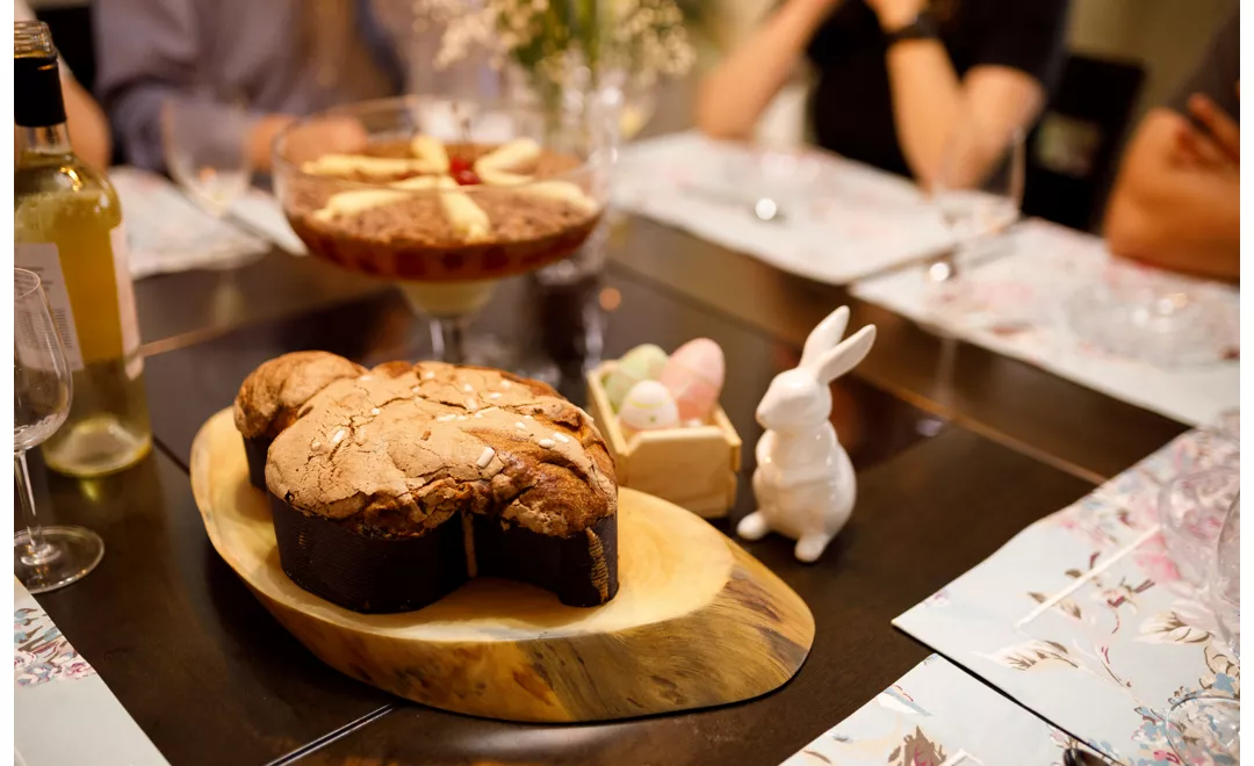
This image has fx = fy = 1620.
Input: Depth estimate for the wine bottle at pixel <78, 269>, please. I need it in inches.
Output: I'd estimate 41.0 inches.
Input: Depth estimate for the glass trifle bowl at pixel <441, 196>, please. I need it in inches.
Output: I'd estimate 45.6 inches.
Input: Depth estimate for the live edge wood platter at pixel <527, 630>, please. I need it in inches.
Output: I'd estimate 35.7 inches.
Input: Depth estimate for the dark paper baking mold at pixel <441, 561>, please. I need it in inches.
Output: I'd estimate 36.3 inches.
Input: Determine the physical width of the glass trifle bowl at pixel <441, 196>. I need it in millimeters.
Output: Just about 246 millimeters.
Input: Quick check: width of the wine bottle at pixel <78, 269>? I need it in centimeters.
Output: The wine bottle at pixel <78, 269>: about 6.6 centimeters.
